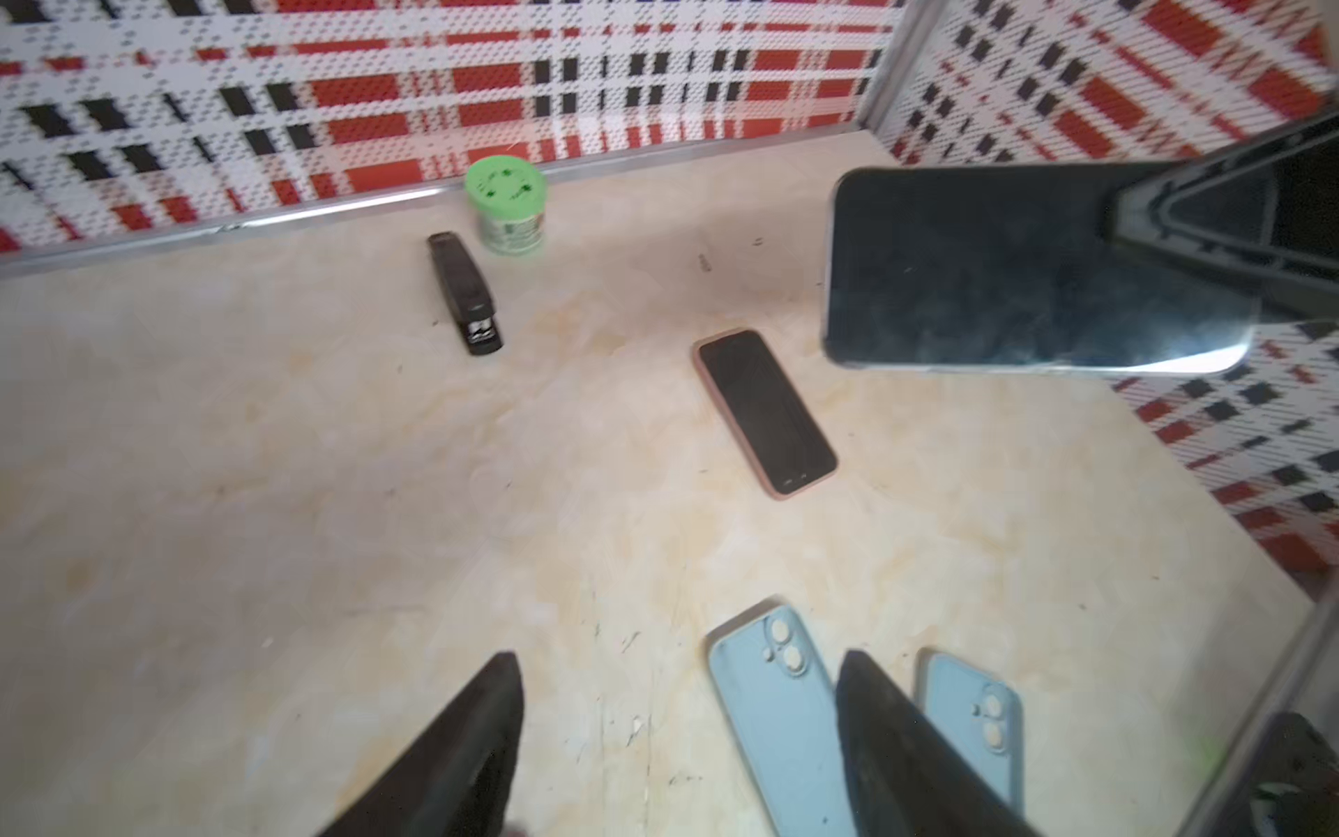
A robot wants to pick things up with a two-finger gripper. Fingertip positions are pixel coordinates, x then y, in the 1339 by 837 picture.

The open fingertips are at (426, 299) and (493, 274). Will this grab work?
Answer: Yes

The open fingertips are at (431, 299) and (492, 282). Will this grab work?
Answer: Yes

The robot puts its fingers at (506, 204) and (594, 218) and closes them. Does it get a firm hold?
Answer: No

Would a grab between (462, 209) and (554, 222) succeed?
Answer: Yes

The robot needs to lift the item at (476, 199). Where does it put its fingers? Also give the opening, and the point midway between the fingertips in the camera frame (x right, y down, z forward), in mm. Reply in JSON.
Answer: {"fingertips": [[457, 213], [557, 212]], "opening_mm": 88, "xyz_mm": [-160, -176, 440]}

